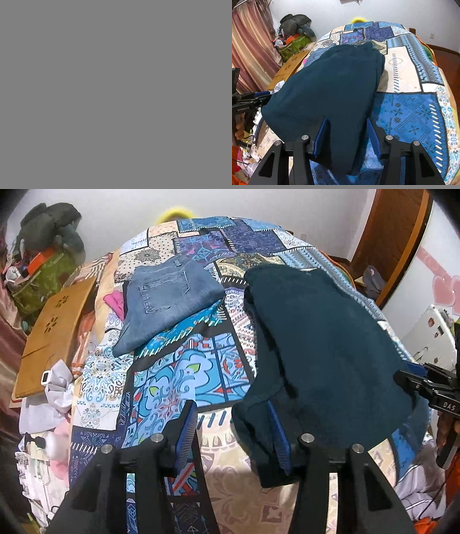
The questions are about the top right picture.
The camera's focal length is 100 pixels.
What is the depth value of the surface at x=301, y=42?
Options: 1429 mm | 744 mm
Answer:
1429 mm
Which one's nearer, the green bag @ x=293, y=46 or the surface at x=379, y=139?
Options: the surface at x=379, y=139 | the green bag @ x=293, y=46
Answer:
the surface at x=379, y=139
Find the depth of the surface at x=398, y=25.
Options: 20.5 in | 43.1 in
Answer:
20.5 in
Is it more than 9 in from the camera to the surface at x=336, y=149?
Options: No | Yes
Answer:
No
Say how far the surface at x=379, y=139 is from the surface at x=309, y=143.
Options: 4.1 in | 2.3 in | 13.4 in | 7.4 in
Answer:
2.3 in
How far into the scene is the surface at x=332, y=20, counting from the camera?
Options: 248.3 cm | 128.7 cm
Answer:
128.7 cm
